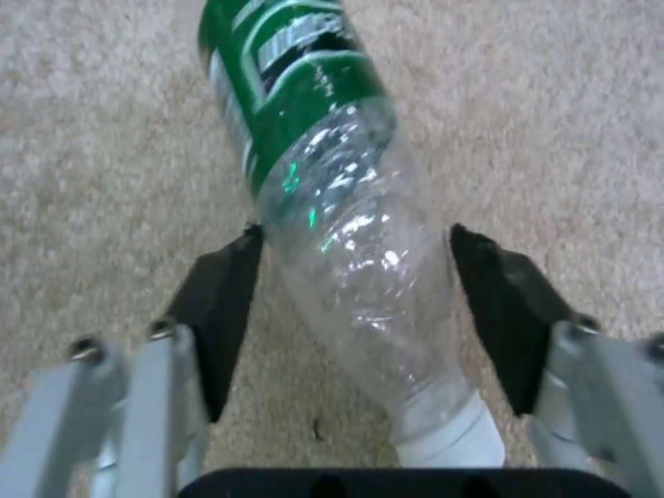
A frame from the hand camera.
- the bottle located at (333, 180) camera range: 0.102 m.
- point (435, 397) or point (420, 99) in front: Point (435, 397).
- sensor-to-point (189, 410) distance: 0.075 m.
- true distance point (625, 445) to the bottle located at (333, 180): 0.080 m.
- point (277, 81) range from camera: 0.104 m.
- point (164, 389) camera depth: 0.065 m.
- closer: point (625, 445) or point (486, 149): Point (625, 445).
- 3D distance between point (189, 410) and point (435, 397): 0.064 m.
